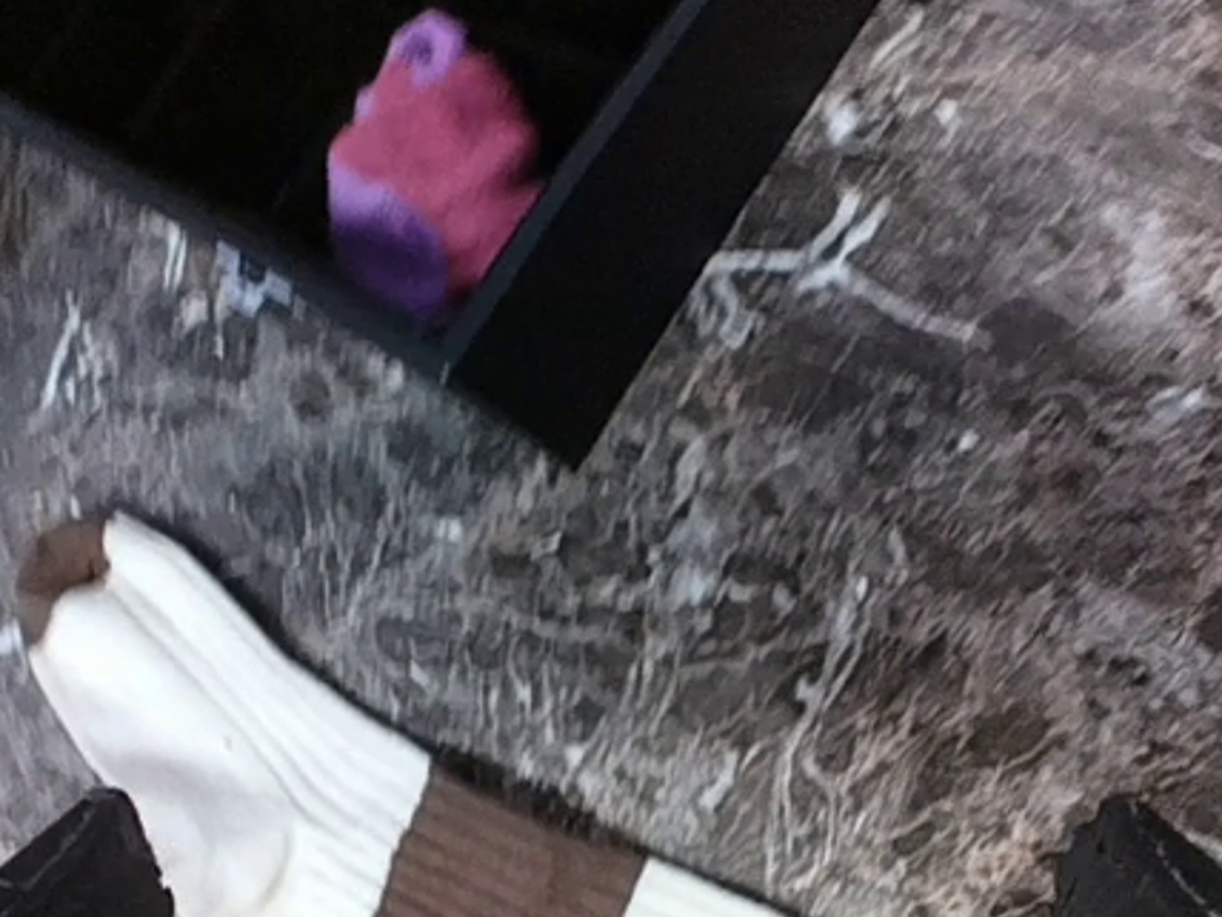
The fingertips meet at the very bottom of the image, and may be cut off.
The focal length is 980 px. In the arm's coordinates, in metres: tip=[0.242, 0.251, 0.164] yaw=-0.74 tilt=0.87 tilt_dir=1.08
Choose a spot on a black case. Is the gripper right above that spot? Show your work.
Black case: at (646, 64)
Where the gripper would land: (799, 796)
Offset right in the picture: about -0.015 m
Offset up in the picture: about 0.149 m
Picture right, in the arm's axes = (cos(yaw), sin(yaw)) = (cos(-0.74), sin(-0.74)) = (0.738, -0.674)
Picture up, in the arm's axes = (-sin(yaw), cos(yaw)) = (0.674, 0.738)
Move = offset right * picture right + offset up * picture up = -0.015 * (0.738, -0.674) + 0.149 * (0.674, 0.738) = (0.089, 0.120) m
New position = tip + move = (0.242, 0.251) + (0.089, 0.120) = (0.331, 0.371) m
Length of the move = sqrt(0.089^2 + 0.120^2) = 0.149 m
Lined up (within 0.02 m)? 0.149 >= 0.02, so no
